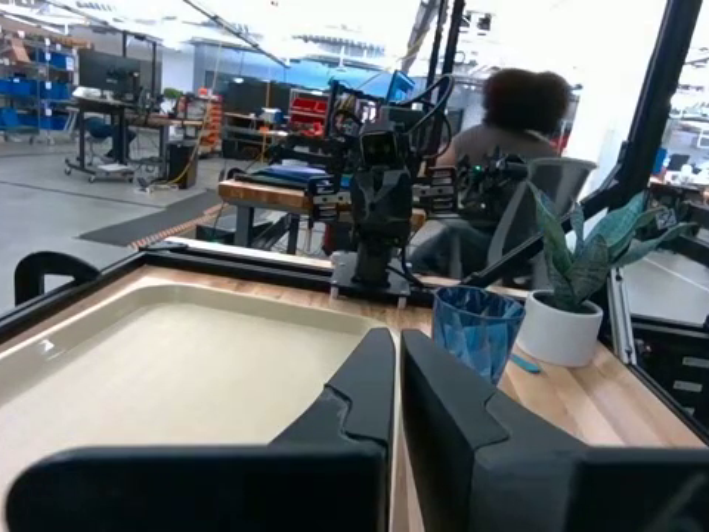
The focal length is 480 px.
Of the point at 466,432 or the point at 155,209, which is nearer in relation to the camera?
the point at 466,432

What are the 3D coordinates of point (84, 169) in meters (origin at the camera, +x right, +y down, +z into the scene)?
(-2.988, -1.073, 5.336)

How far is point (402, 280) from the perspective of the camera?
0.783 meters

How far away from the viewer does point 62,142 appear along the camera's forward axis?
244.31 inches

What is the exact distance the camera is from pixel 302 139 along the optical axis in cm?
200.5

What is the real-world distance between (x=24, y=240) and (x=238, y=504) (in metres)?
3.973

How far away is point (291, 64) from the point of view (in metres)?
5.304

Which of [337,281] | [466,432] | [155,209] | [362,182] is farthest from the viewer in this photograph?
[155,209]

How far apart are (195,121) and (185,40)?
2.970ft

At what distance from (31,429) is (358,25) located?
5375 mm

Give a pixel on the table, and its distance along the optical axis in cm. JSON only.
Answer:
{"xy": [590, 387], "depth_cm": 57.1}

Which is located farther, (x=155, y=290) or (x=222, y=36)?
(x=222, y=36)

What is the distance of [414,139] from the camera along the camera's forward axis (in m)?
0.618

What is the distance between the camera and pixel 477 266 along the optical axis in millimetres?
799

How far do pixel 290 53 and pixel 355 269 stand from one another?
5087mm

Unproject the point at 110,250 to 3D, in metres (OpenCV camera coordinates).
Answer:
(-1.668, -0.106, 3.286)

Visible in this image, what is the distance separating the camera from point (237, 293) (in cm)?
65.1

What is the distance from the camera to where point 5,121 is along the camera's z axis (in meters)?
5.401
